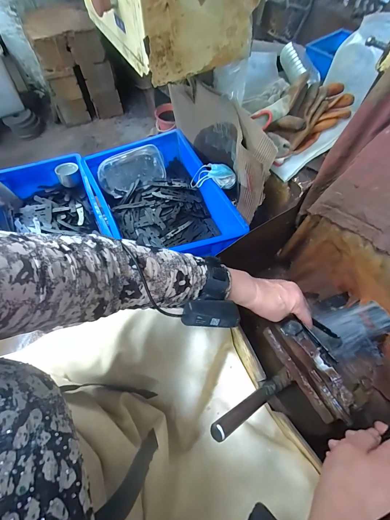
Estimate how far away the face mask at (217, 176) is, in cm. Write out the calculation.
Edges: (192, 178), (235, 180)
Physical size ≈ 11.7 cm
Apparent size = √((235 − 192)² + (180 − 178)²) = 43 px
Focal length ≈ 260 px
Distance = focal length × physical size ÷ apparent size = 260 × 11.7 ÷ 43 = 70.7 cm
